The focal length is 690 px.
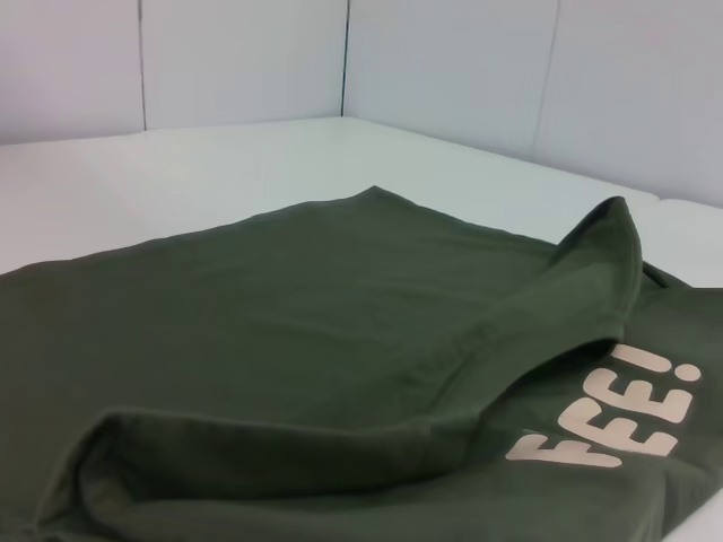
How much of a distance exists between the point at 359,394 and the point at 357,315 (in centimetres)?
10.9

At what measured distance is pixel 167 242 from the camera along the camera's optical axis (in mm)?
577

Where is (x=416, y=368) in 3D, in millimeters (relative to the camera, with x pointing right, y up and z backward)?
(35, -52, -386)

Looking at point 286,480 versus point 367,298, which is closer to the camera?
point 286,480

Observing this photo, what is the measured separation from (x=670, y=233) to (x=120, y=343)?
56.6 cm

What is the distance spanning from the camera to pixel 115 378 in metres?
0.374

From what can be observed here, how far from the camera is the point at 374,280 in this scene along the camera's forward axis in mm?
531

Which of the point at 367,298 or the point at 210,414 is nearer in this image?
the point at 210,414

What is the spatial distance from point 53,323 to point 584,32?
0.776 m

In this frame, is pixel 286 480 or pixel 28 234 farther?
pixel 28 234

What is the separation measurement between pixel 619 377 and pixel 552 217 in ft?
1.201

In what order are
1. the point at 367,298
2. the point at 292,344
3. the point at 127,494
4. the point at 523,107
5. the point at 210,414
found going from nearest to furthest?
the point at 127,494 → the point at 210,414 → the point at 292,344 → the point at 367,298 → the point at 523,107

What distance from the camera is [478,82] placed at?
105.4 cm

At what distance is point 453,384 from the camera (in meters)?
0.372

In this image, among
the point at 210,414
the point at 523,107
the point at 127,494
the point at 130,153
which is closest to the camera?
the point at 127,494

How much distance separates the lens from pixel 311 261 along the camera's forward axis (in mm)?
561

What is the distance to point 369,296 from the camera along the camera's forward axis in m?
0.502

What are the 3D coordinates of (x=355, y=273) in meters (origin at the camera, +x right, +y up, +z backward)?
(0.001, 0.002, -0.541)

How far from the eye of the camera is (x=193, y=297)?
479 mm

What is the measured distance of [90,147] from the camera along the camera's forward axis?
875mm

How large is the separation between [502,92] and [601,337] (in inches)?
27.05

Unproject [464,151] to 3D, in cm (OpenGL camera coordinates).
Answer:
(16.8, 18.9, -104.8)

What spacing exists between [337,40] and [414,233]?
66.9 centimetres
